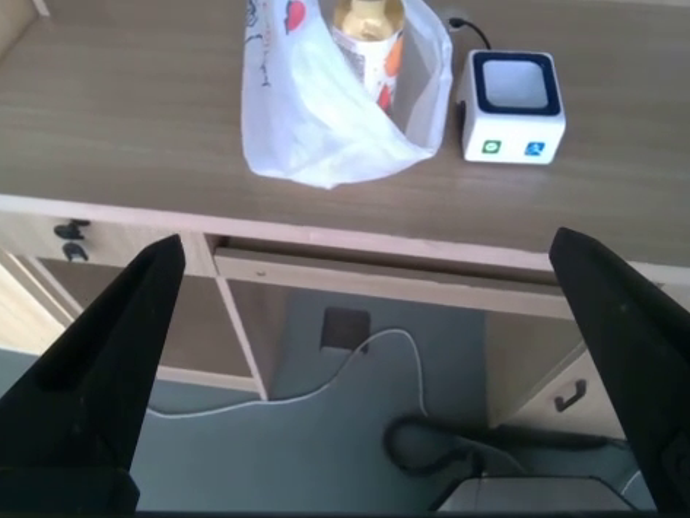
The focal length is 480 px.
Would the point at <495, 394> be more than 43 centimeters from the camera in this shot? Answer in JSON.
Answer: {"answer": true}
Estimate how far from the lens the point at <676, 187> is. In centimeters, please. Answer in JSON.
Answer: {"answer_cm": 53.9}
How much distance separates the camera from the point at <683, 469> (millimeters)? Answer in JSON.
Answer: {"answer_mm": 87}
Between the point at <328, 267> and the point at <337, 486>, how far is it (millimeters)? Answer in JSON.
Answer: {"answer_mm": 631}
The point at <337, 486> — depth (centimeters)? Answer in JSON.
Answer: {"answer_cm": 99.9}
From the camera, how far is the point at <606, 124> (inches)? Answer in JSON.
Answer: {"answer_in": 23.3}
